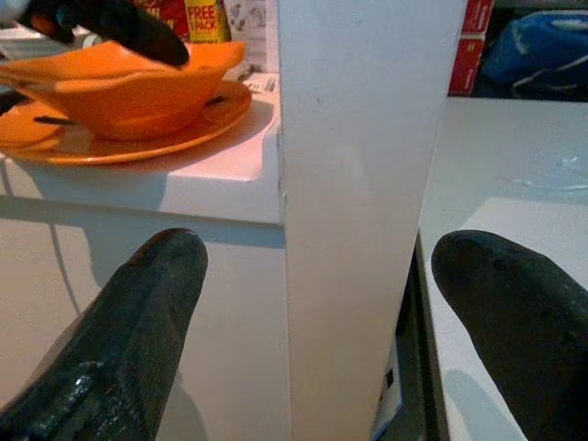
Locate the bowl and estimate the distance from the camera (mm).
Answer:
(130, 83), 226 mm

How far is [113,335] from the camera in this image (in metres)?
0.06

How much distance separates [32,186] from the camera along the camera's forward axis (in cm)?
28.2

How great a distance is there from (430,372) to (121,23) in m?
0.30

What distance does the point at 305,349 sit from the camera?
0.33 metres

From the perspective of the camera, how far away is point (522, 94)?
0.73m

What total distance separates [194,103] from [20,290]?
282 mm

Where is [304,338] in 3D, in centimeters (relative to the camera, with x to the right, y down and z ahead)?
(0.9, 10.6, 32.4)

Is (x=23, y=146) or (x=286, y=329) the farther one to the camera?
(x=286, y=329)

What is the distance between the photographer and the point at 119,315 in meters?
0.06

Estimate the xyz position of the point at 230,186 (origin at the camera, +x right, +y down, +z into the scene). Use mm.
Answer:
(-42, -20, 245)

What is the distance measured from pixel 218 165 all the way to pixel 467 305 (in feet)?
0.66

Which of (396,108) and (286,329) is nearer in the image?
(396,108)

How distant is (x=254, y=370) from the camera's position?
1.219 ft

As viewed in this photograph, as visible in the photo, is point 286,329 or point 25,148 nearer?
point 25,148

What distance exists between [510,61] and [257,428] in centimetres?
78.5

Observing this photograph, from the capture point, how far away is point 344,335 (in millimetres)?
309

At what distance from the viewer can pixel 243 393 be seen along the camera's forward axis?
15.74 inches

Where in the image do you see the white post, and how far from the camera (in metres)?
(367, 138), 0.210 metres
